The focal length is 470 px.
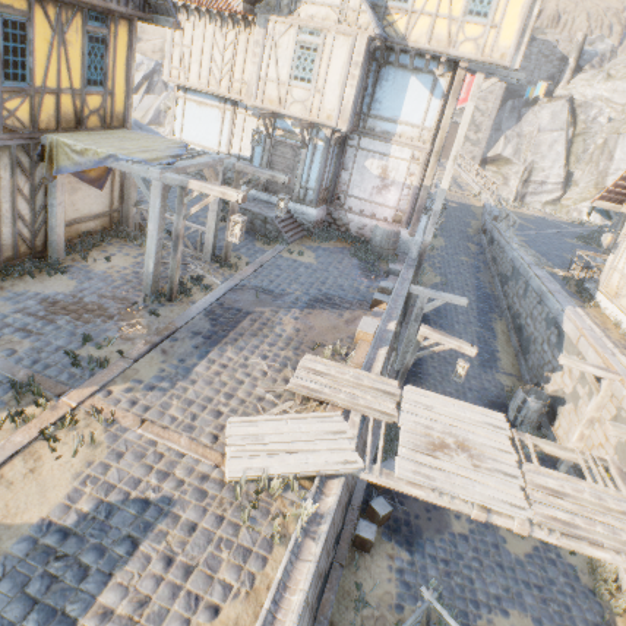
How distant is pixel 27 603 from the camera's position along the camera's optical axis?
516 cm

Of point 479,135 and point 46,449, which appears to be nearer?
point 46,449

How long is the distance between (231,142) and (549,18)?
74.3 metres

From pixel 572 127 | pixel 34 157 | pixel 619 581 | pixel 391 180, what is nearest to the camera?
pixel 34 157

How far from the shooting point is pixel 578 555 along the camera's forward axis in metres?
11.5

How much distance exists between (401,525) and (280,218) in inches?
399

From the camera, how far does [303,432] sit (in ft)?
26.0

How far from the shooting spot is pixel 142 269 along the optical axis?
12077mm

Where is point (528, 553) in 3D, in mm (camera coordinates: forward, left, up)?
(11238, -4874, -5355)

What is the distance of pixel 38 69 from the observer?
944 cm

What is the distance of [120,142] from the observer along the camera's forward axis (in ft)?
34.9

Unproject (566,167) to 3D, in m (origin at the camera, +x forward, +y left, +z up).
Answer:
(44.35, -24.75, 14.32)

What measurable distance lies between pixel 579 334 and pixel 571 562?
635 centimetres

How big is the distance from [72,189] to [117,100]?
8.80 feet

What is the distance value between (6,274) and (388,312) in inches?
364

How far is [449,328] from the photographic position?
19.4 metres

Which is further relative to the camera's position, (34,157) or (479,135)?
(479,135)

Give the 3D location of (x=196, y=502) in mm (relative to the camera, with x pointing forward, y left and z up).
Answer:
(6597, 1562, -2497)

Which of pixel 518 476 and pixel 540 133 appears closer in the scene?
pixel 518 476

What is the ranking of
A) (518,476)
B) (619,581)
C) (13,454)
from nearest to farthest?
(13,454)
(518,476)
(619,581)

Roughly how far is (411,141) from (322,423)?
38.1 feet

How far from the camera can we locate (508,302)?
68.5 feet

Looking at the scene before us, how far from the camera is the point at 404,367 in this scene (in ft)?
42.7
